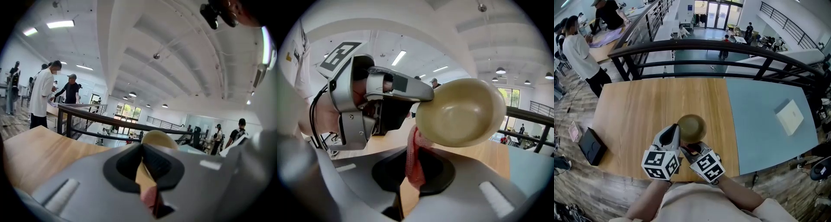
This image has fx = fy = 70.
- Compute the depth of the spot at pixel <419, 91> in camera coordinates.
1: 0.11m
2: 0.04m
3: 0.06m
- 1
- What is the depth value of the spot at pixel <379, 59>?
1: 1.76m
2: 1.02m
3: 3.03m
- 3
- i need the depth for the spot at pixel <402, 69>
1: 3.39m
2: 1.57m
3: 2.31m
4: 4.97m
- 4
- If I'm looking through this camera, how far away is the spot at pixel <406, 59>?
1: 3.70m
2: 2.26m
- 1
- In this picture, how far from the camera is the spot at pixel <391, 93>?
1: 0.20m
2: 0.09m
3: 0.04m
- 2
- How far back from the lens is the spot at pixel <403, 93>?
1: 0.10m
2: 0.05m
- 1
- Estimate, in the real 3D scene, the distance from the spot at pixel <379, 59> to the spot at pixel <406, 59>.
1: 0.68m
2: 1.09m
3: 1.73m
- 3
